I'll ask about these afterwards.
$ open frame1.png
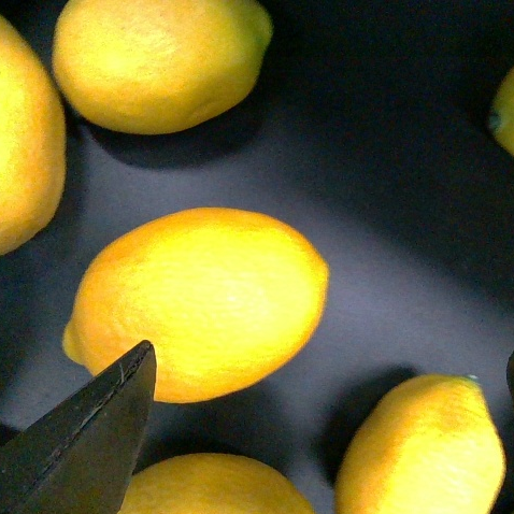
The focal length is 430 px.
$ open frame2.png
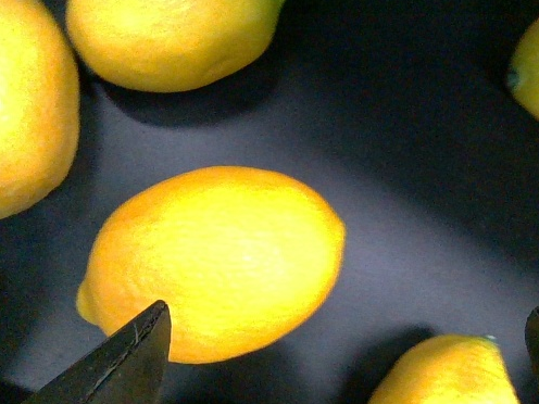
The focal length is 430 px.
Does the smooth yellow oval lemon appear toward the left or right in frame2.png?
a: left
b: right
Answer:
a
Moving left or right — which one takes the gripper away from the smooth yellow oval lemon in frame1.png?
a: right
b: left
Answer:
a
